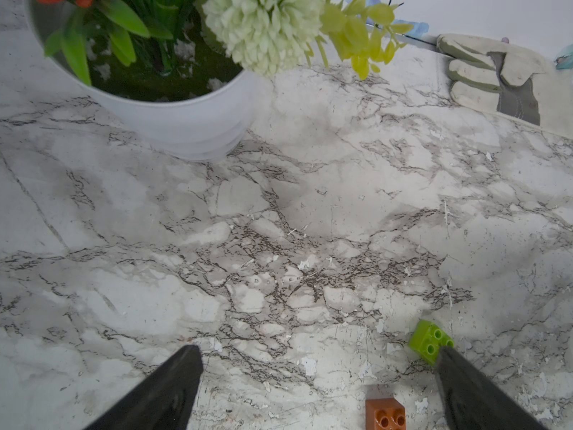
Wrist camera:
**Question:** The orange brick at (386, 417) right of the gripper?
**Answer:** yes

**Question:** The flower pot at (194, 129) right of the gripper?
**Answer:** no

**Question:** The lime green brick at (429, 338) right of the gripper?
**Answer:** yes

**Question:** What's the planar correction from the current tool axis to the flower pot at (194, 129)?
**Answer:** 8.1 centimetres left and 6.5 centimetres up

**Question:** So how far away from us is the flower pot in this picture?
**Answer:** 16.3 centimetres

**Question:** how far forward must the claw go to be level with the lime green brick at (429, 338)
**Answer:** 10.4 centimetres

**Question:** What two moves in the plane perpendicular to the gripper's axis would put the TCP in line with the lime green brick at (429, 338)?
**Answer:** 11.6 centimetres right and 12.2 centimetres down

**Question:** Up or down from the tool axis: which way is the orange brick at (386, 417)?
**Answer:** down

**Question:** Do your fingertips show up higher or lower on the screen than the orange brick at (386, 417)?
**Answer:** higher

